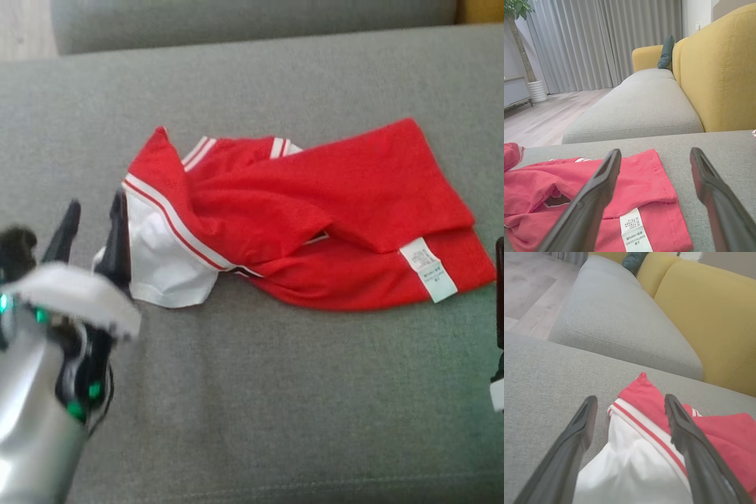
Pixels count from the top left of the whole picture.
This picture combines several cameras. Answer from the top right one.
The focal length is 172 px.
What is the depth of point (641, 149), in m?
0.382
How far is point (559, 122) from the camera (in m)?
1.925
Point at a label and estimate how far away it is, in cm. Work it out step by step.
Position in the image: (635, 229)
Edges: (622, 237), (644, 229)
Span in the image = sqrt((644 - 622)**2 + (237 - 229)**2) = 23 px
Real span ~ 2.5 cm
Distance from the camera = focal length * real span / span in the image = 172 * 2.5 / 23 = 18.7 cm
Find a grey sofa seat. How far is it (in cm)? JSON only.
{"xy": [642, 104], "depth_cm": 76.8}
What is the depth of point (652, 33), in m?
3.366
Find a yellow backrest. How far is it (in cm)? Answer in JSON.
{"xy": [744, 62], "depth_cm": 46.7}
